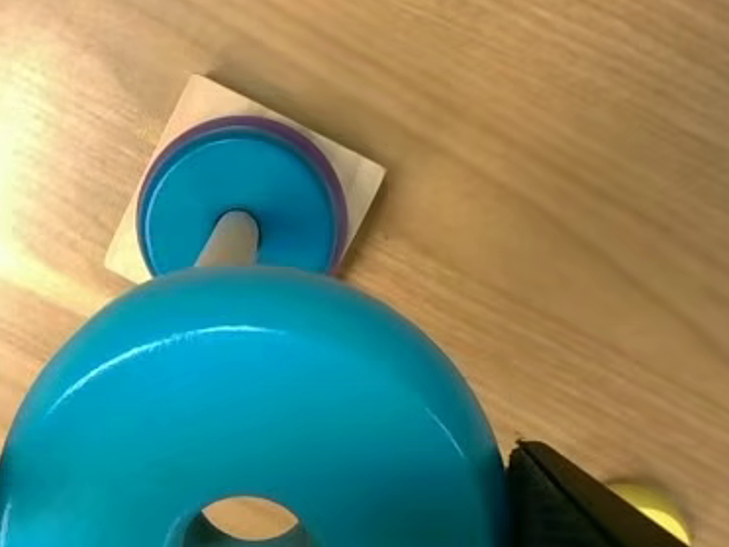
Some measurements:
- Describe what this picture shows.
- A glossy blue ring is close to the camera, in front of a stacking toy with a square base and a post, on a wood-grained surface with a yellow object near the corner.
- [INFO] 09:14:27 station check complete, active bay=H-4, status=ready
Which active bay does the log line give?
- H-4
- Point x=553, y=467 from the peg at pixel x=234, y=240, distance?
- The distance is about 0.132 meters.
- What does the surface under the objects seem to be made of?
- Wood, or something wood-grained
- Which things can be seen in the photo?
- A large blue ring, a square base with a post and stacked rings, a yellow object and a dark gripper part are in view.
